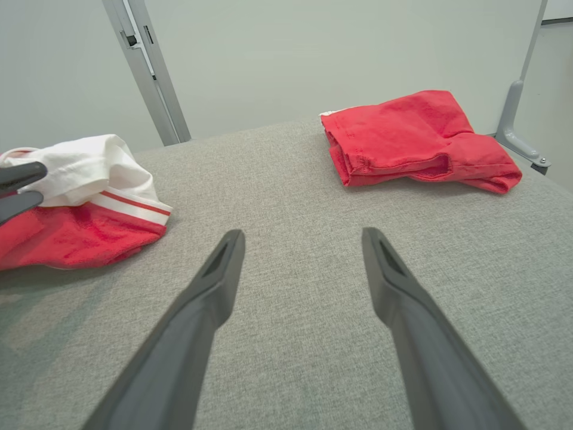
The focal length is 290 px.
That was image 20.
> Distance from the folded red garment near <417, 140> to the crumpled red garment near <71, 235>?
29 cm or so.
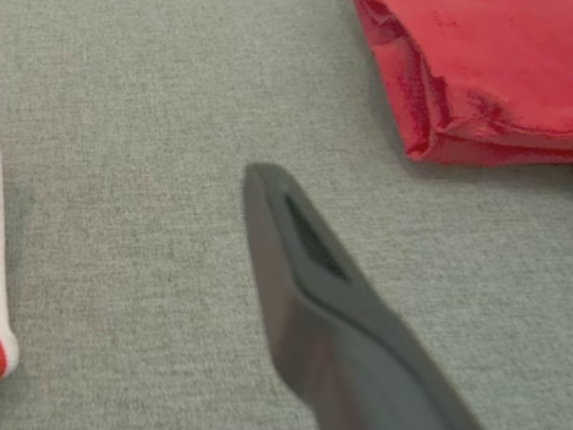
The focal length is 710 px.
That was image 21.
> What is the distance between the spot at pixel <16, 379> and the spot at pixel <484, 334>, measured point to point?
13 cm or so.
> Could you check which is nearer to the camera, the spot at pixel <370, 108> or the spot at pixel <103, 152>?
The spot at pixel <103, 152> is nearer the lens.
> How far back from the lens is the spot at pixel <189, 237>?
The spot at pixel <189, 237> sits about 23 cm away.
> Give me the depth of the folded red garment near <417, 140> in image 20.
It's roughly 27 cm from the lens.
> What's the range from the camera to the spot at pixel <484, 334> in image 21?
Roughly 22 cm from the viewpoint.
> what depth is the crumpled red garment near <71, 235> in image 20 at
Estimated at 21 cm.
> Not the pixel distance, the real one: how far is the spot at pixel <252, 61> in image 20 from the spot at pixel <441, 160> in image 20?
About 51 cm, straight-line.
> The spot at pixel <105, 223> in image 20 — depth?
The depth is 22 cm.
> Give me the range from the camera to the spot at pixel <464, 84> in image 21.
Around 24 cm.
